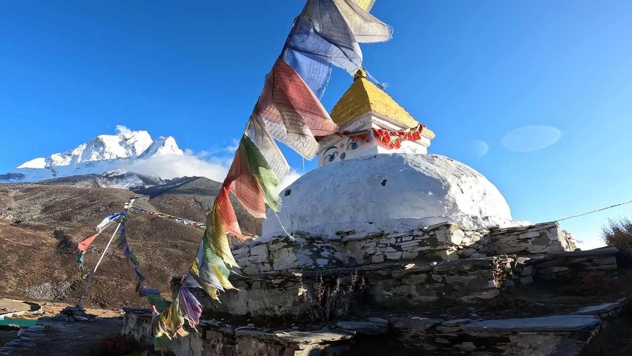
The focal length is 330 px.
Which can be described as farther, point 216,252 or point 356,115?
point 356,115

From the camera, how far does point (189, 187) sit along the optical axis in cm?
5197

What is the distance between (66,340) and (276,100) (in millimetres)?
9763

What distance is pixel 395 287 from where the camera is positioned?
4.80 m

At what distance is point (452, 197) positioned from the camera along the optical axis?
6.10m

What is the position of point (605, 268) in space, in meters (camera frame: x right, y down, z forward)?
(4.13, 1.29, 4.64)

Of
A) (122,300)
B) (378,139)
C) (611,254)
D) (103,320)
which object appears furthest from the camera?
(122,300)

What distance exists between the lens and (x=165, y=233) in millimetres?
28938

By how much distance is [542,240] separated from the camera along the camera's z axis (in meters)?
5.45

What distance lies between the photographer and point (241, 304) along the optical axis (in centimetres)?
522

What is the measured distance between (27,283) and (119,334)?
1423cm

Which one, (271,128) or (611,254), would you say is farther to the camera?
(611,254)

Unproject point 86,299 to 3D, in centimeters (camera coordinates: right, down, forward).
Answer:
(-1120, 593, 1584)

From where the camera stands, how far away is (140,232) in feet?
94.5

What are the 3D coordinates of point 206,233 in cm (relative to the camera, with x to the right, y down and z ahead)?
(-102, 51, 301)

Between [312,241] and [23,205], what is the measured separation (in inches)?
1802

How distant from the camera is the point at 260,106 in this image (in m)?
2.56

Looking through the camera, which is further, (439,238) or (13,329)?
(13,329)

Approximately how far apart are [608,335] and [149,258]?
2402cm

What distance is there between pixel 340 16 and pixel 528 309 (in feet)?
12.8

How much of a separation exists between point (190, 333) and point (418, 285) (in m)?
3.69

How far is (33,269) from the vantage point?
1831 cm

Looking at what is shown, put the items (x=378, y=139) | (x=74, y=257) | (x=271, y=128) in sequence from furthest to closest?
(x=74, y=257), (x=378, y=139), (x=271, y=128)
